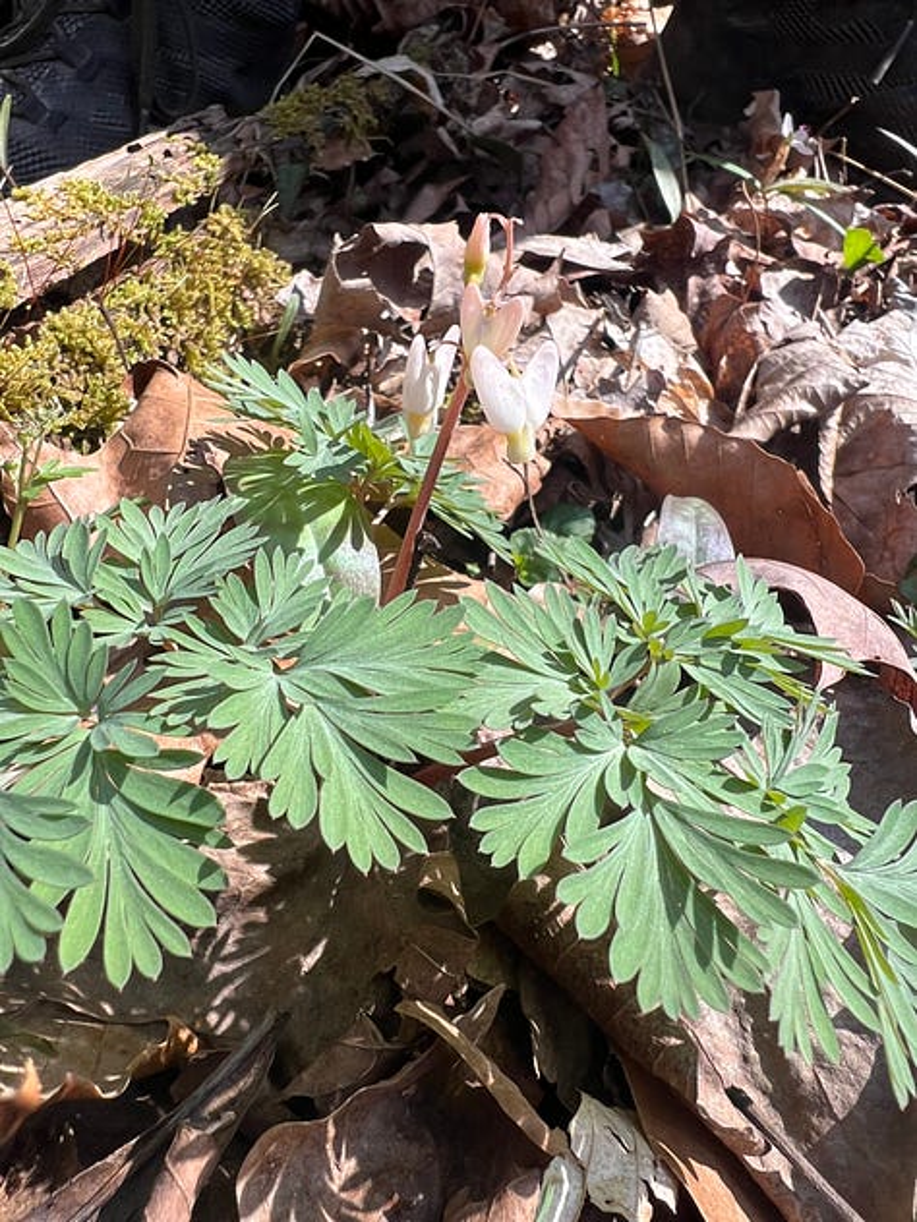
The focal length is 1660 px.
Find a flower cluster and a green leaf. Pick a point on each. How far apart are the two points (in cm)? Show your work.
Flower cluster: at (484, 360), depth ≈ 25.0 cm
Green leaf: at (331, 712), depth ≈ 22.3 cm
Difference across the image ≈ 5.6 cm
Depth difference = 25.0 − 22.3 = 2.7 cm
Straight-line distance = √(difference across the image² + depth difference²) = √(5.6² + 2.7²) = 6.2 cm
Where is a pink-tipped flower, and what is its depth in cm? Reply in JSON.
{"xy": [517, 397], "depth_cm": 25.3}
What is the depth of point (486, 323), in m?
0.253
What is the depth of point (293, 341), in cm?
37.8
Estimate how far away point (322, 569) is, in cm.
27.2
